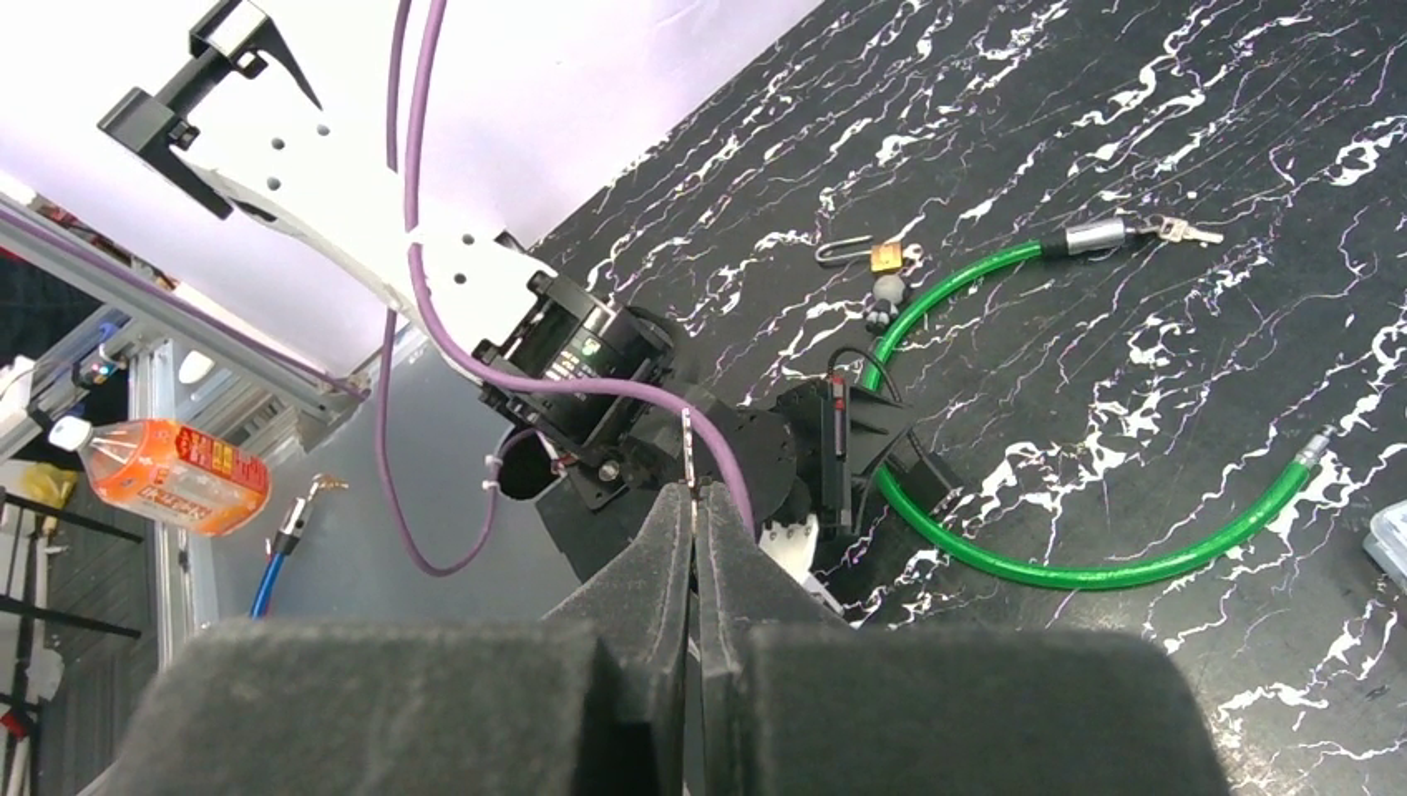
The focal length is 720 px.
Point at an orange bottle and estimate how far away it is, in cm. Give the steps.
Pixel: (168, 473)
Edge pixels: (140, 515), (174, 421)
Size in the image = sqrt((174 - 140)^2 + (515 - 421)^2) = 100 px
Actual size: about 10.4 cm
Depth = focal length * actual size / size in the image = 720 * 10.4 / 100 = 74.9 cm
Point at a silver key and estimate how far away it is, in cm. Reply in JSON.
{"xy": [1175, 231], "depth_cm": 53.6}
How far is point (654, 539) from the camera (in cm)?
10.7
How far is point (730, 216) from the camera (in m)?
0.744
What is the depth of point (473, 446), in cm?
74.1
